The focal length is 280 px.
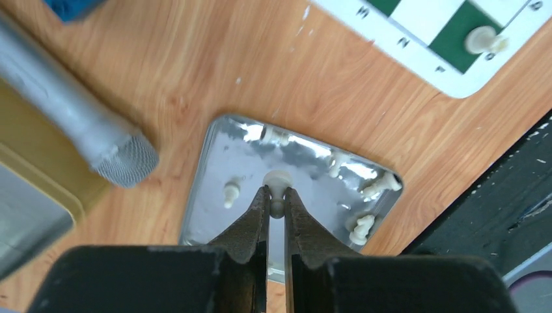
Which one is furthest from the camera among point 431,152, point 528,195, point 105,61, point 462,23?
point 528,195

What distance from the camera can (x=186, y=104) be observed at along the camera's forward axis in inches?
9.20

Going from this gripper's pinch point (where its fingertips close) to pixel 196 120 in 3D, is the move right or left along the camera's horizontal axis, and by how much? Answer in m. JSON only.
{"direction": "left", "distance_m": 0.071}

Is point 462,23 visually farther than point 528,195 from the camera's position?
No

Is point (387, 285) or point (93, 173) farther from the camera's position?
point (93, 173)

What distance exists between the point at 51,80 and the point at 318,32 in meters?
0.192

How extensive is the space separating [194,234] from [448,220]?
272 mm

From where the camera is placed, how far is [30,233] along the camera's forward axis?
12.39 inches

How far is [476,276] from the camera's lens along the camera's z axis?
33 millimetres

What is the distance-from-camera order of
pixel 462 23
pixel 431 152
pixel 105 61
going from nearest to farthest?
1. pixel 462 23
2. pixel 105 61
3. pixel 431 152

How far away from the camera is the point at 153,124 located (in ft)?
0.801

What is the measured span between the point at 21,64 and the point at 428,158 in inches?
12.73

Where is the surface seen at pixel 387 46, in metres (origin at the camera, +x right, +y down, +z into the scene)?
(0.078, -0.082, 0.205)

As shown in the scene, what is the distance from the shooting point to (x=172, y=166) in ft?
0.873

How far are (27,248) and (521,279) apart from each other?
1.867 ft

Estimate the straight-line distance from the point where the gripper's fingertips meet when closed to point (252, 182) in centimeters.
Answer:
12.1

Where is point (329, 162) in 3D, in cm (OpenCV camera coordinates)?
(4.3, 0.3, 25.2)

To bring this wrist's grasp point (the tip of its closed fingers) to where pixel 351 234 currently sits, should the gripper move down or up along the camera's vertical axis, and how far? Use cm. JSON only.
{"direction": "down", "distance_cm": 6.1}

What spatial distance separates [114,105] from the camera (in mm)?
235

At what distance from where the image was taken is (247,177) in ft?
0.871

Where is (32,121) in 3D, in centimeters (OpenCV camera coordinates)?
(-20.7, -3.1, 23.2)

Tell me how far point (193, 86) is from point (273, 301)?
0.964 ft

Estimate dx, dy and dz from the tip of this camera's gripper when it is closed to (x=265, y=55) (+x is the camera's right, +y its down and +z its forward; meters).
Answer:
(-0.010, -0.096, 0.062)

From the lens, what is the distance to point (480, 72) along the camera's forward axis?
212mm

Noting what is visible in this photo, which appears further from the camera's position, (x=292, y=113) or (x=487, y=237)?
(x=487, y=237)

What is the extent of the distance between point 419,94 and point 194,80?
18.0 cm

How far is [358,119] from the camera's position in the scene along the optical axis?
23.6 cm
